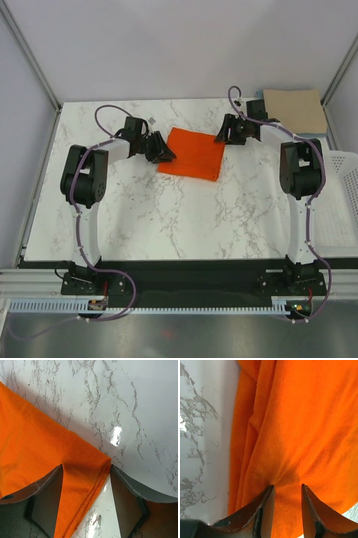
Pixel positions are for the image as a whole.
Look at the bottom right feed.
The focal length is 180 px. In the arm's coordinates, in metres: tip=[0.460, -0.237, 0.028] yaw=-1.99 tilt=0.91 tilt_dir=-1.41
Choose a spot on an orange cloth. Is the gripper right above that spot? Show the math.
Orange cloth: at (312, 422)
Going straight down, the gripper lands at: (280, 486)
Error right in the picture: about 0.038 m
Error up in the picture: about 0.051 m
Picture right, in the arm's axes = (cos(yaw), sin(yaw)) = (cos(-1.99), sin(-1.99)) = (-0.407, -0.913)
Picture up, in the arm's axes = (-sin(yaw), cos(yaw)) = (0.913, -0.407)
Move = error right * picture right + error up * picture up = 0.038 * (-0.407, -0.913) + 0.051 * (0.913, -0.407) = (0.031, -0.055) m
New position = tip + move = (0.460, -0.237) + (0.031, -0.055) = (0.491, -0.292) m
Length of the move = sqrt(0.031^2 + (-0.055)^2) = 0.063 m
Lined up (within 0.02 m)? 0.063 >= 0.02, so no
